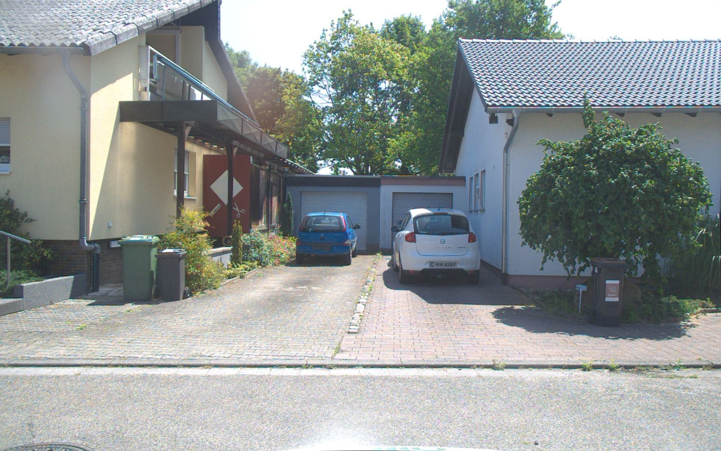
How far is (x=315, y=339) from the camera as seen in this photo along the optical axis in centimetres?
765

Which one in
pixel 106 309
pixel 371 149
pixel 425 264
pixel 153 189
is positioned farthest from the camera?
pixel 371 149

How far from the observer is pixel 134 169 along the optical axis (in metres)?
12.7

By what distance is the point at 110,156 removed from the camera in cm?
1161

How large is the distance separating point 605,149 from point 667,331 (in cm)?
267

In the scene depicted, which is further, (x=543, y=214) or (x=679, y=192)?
(x=543, y=214)

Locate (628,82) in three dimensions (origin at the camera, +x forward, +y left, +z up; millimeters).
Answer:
(13752, -5940, 3022)

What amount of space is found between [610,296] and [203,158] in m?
12.2

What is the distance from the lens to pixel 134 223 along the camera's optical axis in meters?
12.7

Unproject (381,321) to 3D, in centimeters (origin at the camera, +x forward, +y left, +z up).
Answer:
(894, -22, -139)

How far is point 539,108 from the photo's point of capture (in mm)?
12155

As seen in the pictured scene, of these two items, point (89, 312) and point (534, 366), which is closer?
point (534, 366)

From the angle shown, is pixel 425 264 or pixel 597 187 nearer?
pixel 597 187

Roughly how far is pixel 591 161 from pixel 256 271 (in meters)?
9.05

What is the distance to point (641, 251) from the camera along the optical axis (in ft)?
34.9

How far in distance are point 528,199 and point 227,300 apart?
5.56m

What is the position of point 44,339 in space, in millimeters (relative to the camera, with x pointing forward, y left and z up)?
(7279, 3862, -1345)

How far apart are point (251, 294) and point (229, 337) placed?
3900 mm

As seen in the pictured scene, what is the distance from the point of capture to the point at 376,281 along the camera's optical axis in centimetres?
1358

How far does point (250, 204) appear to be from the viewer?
56.9ft

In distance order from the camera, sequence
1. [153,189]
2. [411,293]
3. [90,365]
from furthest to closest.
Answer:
[153,189]
[411,293]
[90,365]

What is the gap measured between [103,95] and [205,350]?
647 centimetres

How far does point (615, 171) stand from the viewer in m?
9.07
